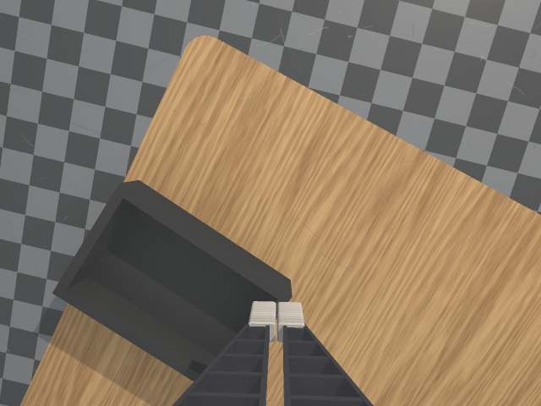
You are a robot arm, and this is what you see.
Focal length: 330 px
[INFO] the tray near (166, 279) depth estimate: 206 mm
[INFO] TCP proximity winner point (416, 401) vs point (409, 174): point (409, 174)
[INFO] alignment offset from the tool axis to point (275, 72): 2 mm to the left; 120 mm up
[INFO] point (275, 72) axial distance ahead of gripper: 51 mm
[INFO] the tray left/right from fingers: 69 mm to the left
